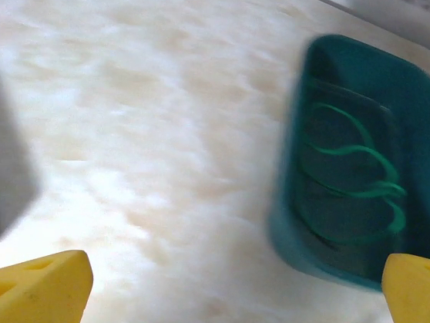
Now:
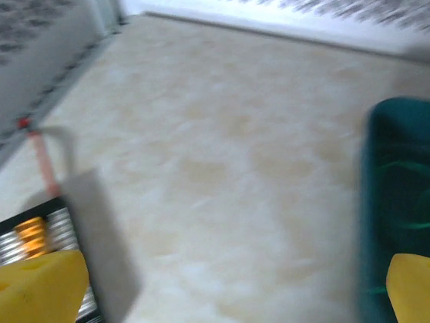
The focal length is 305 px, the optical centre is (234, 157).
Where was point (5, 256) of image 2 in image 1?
out of view
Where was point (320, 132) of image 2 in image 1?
[258, 63]
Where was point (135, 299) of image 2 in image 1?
[31, 202]
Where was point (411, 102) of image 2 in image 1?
[348, 43]
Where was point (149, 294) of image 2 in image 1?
[49, 198]
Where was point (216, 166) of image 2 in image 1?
[143, 77]
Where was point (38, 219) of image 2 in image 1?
out of view
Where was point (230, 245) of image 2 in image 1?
[149, 158]
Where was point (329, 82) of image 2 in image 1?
[274, 17]
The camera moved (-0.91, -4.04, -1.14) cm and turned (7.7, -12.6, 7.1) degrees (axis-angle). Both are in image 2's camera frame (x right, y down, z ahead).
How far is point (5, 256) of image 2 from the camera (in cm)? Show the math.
Match in image 1: out of view, so can't triangulate
Depth ~ 26.2 cm
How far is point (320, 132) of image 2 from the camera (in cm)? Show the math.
Match in image 1: (258, 63)
Lens distortion: small
Without the rotation = (258, 63) rotated by (-7.7, 12.6, -7.1) degrees = (316, 97)
Disparity in y = 97 - 132 = -35 px
Pixels from centre = 97 - 157 = -60 px
Depth = (focal length * move down - pixels from centre * move ahead) / disparity = (305 * (-4.04) - (-60) * (-1.14)) / (-35) = (-1232.2 - 68.4) / (-35) = -1300.6 / (-35) = 37.2 cm
